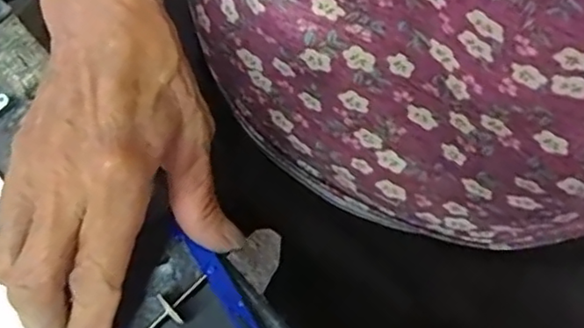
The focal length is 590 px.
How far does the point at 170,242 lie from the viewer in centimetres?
25.3

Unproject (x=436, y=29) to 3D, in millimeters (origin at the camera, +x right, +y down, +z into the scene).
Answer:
(54, -51, 223)

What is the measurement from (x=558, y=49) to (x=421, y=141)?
0.267 ft

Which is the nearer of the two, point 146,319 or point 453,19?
point 453,19

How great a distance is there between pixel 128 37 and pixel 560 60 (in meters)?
0.148

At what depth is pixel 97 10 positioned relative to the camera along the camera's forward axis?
215 mm

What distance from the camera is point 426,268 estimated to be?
35.1 centimetres

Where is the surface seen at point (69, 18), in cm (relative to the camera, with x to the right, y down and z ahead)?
(-8.6, -5.6, 21.9)

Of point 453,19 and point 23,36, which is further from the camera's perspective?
point 23,36

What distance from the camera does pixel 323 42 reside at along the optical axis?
24.6 centimetres

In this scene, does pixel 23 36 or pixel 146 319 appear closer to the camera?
pixel 146 319

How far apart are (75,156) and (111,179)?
0.65 inches

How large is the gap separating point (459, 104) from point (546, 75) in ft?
0.134

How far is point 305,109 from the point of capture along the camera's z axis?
27.6 cm

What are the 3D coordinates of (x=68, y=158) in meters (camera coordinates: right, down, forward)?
(-0.078, -0.002, 0.201)

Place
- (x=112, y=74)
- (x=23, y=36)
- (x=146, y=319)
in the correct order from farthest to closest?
1. (x=23, y=36)
2. (x=146, y=319)
3. (x=112, y=74)

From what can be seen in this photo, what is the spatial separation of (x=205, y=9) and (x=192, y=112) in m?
0.074

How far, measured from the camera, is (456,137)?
0.249m

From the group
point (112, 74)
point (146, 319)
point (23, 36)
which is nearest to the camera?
point (112, 74)

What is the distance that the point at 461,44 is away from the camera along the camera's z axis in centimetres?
21.6

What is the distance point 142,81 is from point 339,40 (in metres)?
0.085

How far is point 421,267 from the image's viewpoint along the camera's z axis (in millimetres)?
353

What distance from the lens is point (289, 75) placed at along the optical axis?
0.266m
